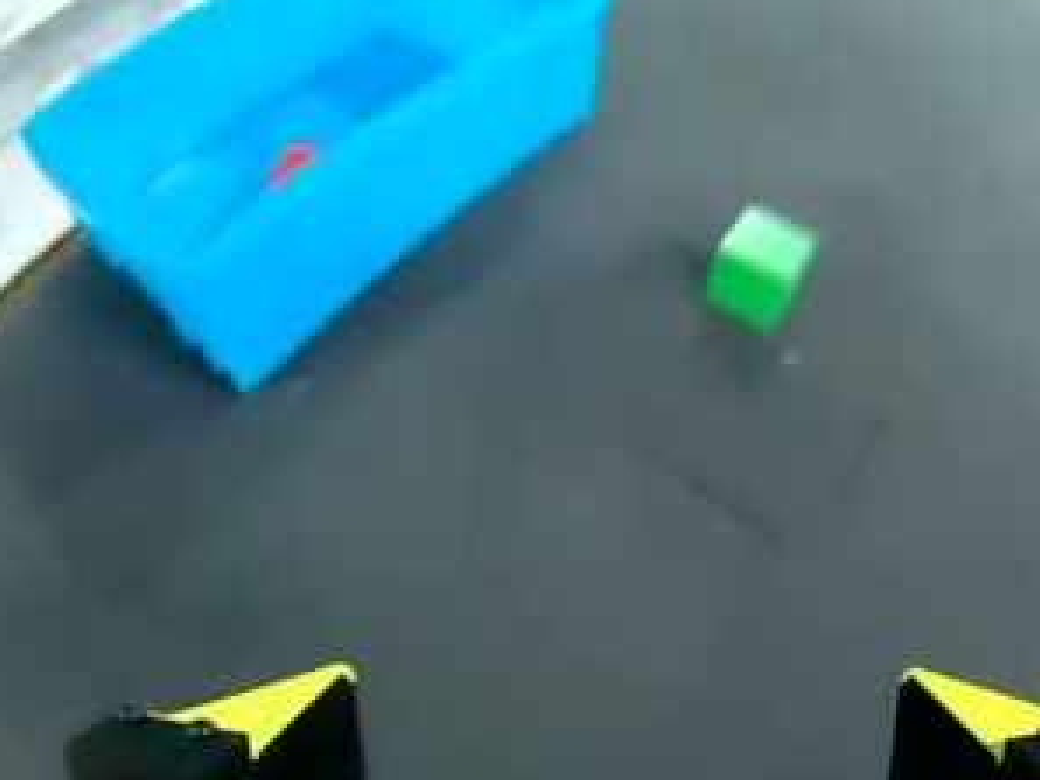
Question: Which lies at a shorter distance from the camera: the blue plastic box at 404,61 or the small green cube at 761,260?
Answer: The small green cube

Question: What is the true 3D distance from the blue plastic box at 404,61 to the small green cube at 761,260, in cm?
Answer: Roughly 24.2 cm

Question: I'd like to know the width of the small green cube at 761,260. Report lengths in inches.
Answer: Roughly 1.3 in

